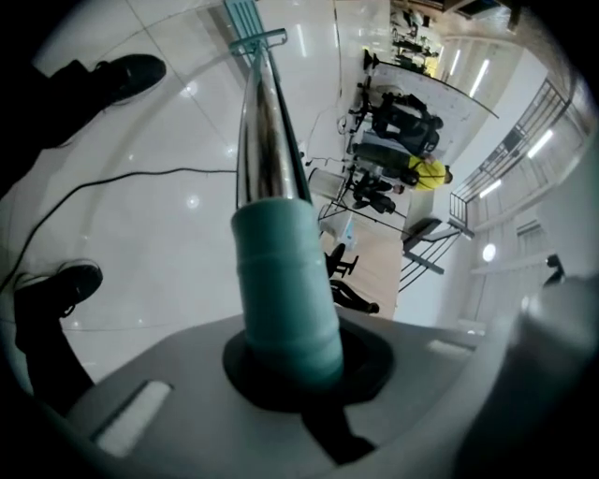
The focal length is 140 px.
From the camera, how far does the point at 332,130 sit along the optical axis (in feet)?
3.680

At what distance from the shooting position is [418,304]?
2.553m

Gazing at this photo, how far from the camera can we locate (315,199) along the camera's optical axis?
162.0 cm

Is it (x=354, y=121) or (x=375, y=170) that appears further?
(x=375, y=170)

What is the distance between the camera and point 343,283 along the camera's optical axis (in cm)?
157.0

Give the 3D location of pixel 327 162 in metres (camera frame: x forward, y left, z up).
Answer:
(1.361, -0.281, 0.806)

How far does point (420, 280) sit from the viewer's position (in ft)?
8.996

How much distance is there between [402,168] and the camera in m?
1.544

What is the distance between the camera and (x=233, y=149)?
17.36 inches

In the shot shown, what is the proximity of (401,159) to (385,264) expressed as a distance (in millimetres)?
1849

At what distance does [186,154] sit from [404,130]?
197.9 centimetres

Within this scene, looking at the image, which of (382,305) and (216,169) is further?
(382,305)

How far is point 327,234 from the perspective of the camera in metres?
2.481

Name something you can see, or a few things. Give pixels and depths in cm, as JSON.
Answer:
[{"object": "teal sleeve", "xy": [283, 280], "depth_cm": 5.5}]

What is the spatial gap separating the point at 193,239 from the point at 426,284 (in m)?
4.271

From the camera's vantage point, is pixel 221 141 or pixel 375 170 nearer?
pixel 221 141

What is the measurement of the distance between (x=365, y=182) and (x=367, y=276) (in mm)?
1740

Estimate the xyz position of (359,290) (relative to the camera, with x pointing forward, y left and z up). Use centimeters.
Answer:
(219.0, -99.8, -86.6)
